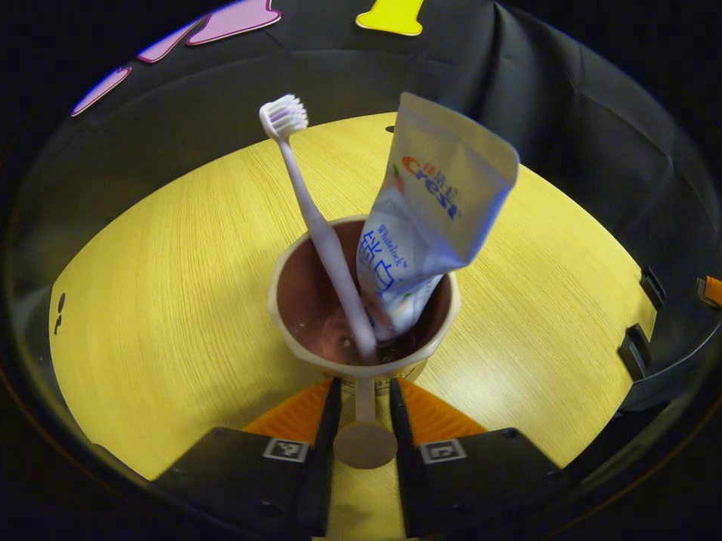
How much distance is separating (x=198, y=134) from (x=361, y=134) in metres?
0.32

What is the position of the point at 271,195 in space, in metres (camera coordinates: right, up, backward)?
(-0.116, 0.111, -0.286)

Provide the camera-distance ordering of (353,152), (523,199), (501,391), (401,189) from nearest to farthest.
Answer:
(401,189)
(501,391)
(523,199)
(353,152)

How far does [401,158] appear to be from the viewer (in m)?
0.08

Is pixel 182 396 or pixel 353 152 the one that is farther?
pixel 353 152

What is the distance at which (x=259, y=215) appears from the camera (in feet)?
0.87

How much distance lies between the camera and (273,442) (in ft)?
0.20

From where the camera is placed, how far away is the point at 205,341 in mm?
178

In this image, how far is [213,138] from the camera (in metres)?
0.33

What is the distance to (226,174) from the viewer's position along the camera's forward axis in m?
0.33

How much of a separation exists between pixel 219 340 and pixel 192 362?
4.1 centimetres

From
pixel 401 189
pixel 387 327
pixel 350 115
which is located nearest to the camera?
pixel 401 189

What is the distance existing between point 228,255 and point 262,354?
12.9cm

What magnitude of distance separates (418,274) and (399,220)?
23mm

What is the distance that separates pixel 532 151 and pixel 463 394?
855 mm

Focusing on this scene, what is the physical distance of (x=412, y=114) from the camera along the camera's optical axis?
0.07 meters

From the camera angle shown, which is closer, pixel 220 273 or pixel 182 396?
pixel 182 396

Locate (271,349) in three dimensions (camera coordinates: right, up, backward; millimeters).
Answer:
(-73, -72, -176)

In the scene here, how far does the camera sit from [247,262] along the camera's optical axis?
8.91 inches

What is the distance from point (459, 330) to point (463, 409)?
7.3 cm

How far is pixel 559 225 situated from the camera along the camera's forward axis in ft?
0.82

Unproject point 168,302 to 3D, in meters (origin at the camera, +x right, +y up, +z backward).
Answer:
(-0.211, -0.037, -0.198)

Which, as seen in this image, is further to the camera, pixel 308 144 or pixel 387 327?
pixel 308 144
